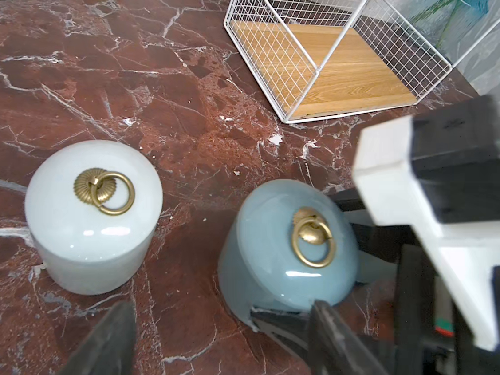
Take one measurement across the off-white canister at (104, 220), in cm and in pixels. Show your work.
Physical size ≈ 7.1 cm
Endpoints: (26, 192), (150, 237)
Apparent size = √((150 − 26)² + (237 − 192)²) = 132 px
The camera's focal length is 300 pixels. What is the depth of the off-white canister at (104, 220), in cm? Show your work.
Distance = focal length × physical size ÷ apparent size = 300 × 7.1 ÷ 132 = 16.1 cm
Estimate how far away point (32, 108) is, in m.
0.283
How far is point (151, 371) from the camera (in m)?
0.200
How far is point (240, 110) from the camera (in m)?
0.373
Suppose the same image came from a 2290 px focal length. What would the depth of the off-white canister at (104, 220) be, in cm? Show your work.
Distance = focal length × physical size ÷ apparent size = 2290 × 7.1 ÷ 132 = 123.2 cm
